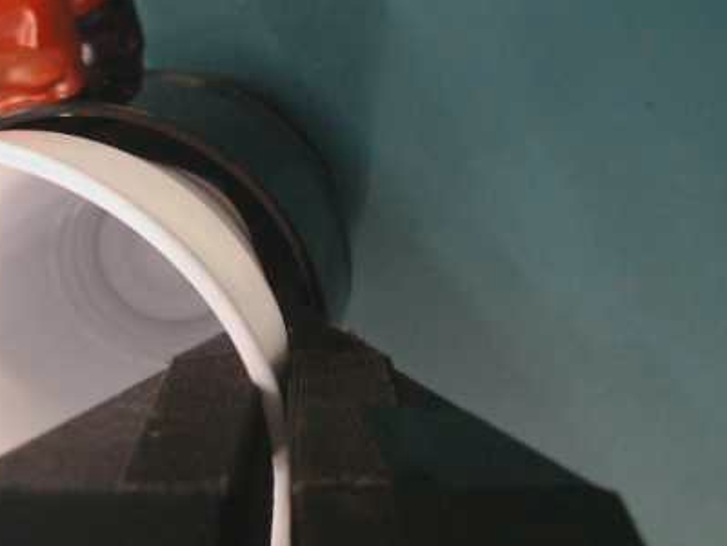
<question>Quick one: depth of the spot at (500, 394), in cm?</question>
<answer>23.8</answer>
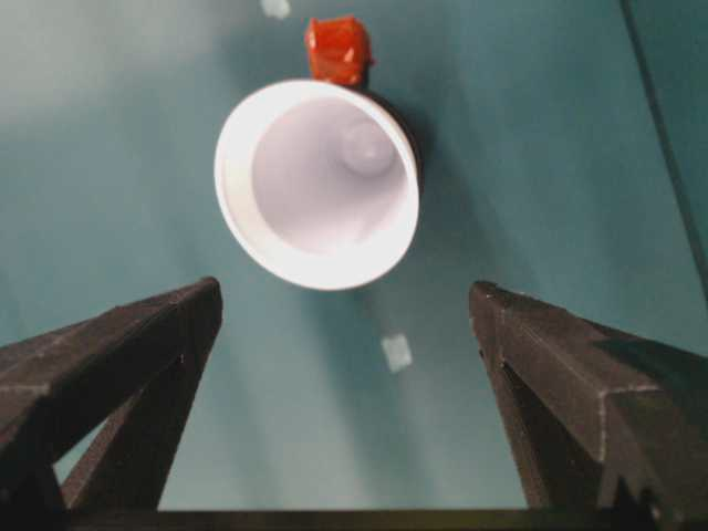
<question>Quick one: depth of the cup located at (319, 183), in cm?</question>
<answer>32.4</answer>
